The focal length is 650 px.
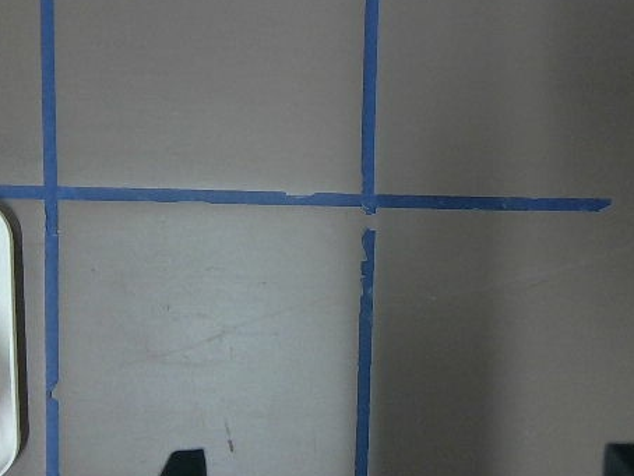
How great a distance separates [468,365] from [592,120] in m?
0.210

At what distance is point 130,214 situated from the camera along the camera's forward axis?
499 mm

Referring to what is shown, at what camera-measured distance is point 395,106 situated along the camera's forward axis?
485mm

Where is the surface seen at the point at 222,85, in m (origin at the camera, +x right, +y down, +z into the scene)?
(-0.070, -0.114, 0.488)

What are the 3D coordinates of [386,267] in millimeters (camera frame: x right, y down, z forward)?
(53, 23, 496)

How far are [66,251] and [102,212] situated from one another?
0.041m

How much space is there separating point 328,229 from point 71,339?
215 mm

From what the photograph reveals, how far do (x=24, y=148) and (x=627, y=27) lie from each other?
46.3 centimetres

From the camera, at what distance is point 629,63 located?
0.475 m

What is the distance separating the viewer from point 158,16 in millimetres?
485

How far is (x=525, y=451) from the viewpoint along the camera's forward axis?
0.506 m

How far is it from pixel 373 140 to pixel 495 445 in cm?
25.8

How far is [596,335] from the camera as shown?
49.5 centimetres

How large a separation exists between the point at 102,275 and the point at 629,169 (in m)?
0.411

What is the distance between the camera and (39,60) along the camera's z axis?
1.611 ft

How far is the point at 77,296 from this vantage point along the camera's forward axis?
0.507 meters

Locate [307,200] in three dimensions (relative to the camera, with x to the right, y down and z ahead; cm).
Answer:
(-0.7, -2.9, 49.4)

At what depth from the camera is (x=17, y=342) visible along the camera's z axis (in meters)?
0.511
